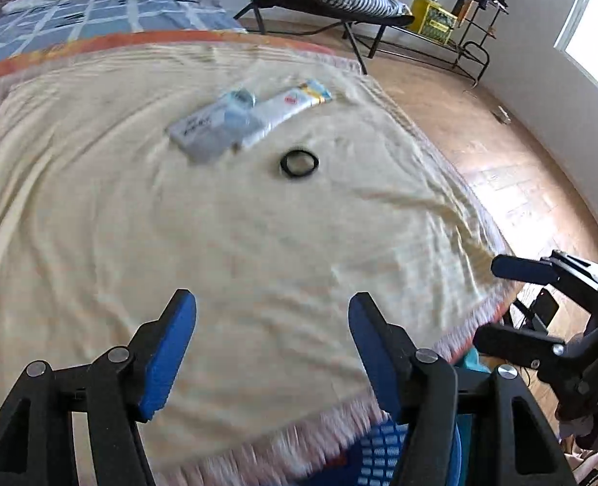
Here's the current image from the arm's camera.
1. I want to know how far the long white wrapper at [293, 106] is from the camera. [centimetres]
31.3 centimetres.
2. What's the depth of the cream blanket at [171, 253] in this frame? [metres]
0.193 metres.
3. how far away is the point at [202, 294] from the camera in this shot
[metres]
0.187 metres.
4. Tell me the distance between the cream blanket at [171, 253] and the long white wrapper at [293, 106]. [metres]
0.218 metres.
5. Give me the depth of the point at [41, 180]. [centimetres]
17.8 centimetres.
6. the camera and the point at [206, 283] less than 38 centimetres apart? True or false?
True.
